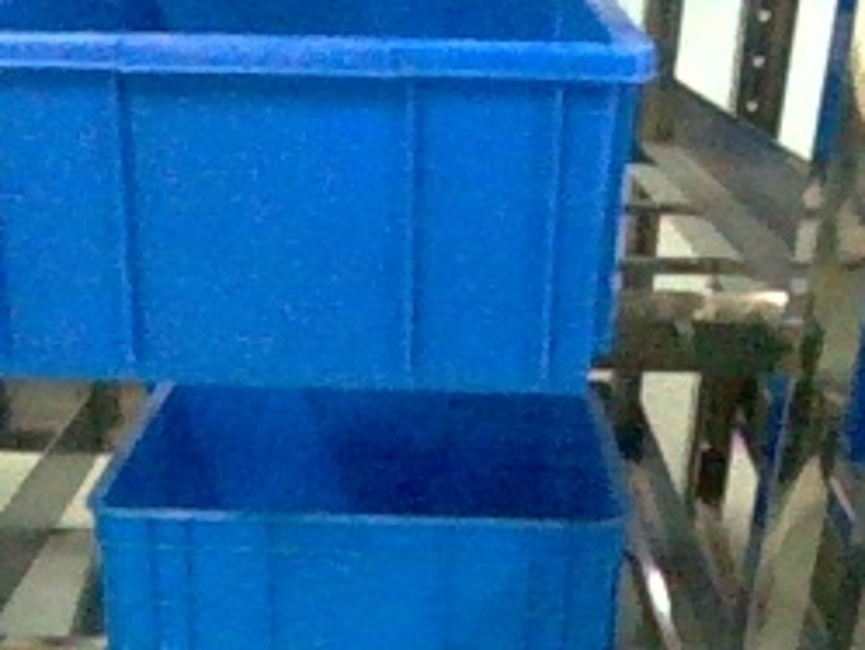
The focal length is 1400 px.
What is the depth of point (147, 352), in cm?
69.0
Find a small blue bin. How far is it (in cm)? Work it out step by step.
Location: (314, 547)
Edge pixels: (98, 544), (619, 550)
Apparent size = √((619 - 98)² + (550 - 544)²) = 521 px
Actual size ≈ 40.5 cm
Distance = focal length × actual size / apparent size = 1400 × 40.5 / 521 = 108.8 cm
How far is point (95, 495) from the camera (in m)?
1.109
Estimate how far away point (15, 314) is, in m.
0.684
